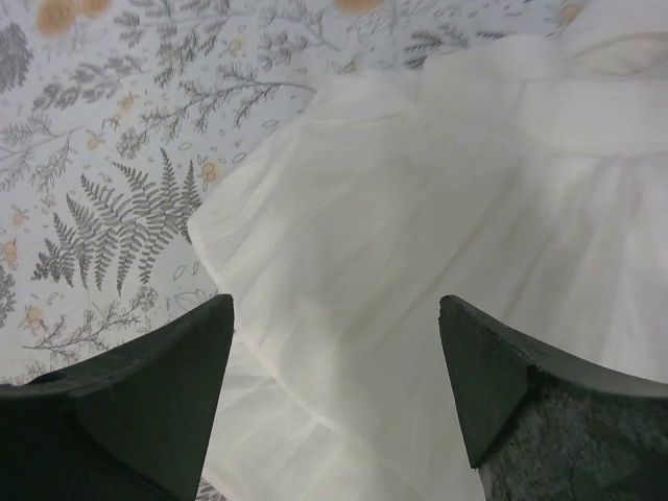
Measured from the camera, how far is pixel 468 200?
0.189m

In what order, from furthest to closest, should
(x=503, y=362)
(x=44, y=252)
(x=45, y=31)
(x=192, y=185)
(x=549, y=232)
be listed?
(x=45, y=31), (x=44, y=252), (x=192, y=185), (x=549, y=232), (x=503, y=362)

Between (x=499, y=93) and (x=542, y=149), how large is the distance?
41 millimetres

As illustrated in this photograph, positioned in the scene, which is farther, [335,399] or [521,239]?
[335,399]

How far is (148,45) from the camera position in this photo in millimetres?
316

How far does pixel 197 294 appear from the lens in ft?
0.914

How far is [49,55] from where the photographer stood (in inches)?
13.35

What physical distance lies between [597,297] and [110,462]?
6.28 inches

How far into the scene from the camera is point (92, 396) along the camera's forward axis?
65mm

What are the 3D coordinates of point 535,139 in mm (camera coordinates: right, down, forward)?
(90, -53, 185)

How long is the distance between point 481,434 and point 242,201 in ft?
0.652

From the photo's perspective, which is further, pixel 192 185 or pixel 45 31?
pixel 45 31

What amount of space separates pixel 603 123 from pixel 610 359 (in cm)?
10.5

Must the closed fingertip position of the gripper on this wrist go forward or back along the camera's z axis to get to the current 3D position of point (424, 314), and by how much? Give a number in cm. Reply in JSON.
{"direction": "forward", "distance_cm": 4.5}

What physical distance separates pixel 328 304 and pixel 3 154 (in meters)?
0.319

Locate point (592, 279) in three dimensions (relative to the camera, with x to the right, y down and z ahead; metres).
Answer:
(0.098, 0.009, 0.156)

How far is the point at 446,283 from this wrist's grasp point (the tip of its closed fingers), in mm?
68

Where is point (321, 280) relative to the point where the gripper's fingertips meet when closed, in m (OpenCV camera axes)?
(-0.008, -0.005, 0.065)

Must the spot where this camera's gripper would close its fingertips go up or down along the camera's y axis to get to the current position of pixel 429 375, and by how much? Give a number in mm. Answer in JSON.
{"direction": "down", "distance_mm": 36}

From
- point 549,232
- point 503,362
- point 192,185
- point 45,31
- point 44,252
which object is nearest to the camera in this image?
point 503,362

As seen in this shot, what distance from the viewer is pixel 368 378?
0.671ft

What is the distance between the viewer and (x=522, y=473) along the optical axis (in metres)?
0.083

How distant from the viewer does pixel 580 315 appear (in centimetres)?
15.0

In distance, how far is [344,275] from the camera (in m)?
0.210

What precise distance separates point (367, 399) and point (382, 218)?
0.091 m

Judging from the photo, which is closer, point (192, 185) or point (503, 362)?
point (503, 362)

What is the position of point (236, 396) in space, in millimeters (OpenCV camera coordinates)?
(-62, 86, 248)
